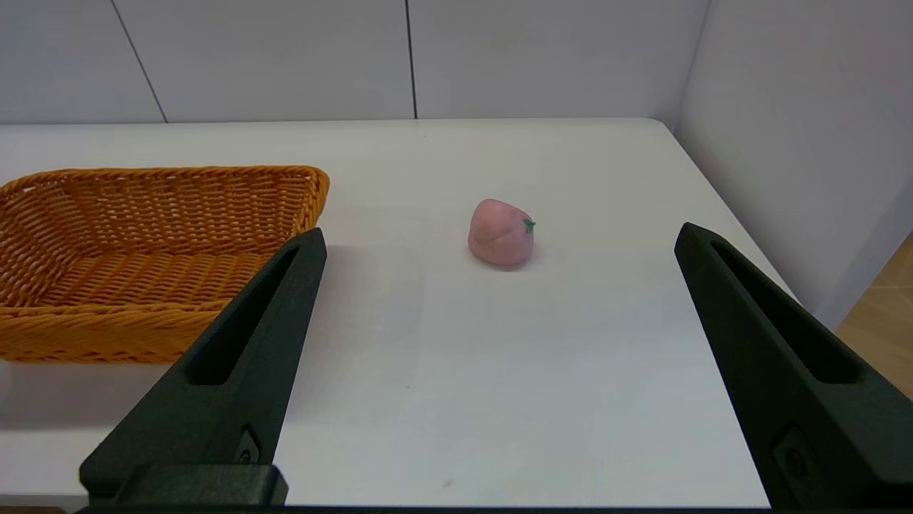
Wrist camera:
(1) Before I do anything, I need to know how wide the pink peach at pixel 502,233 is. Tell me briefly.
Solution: Best guess: 5.4 centimeters.
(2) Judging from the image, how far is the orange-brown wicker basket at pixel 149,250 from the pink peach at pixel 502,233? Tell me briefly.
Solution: Best guess: 32.3 centimeters.
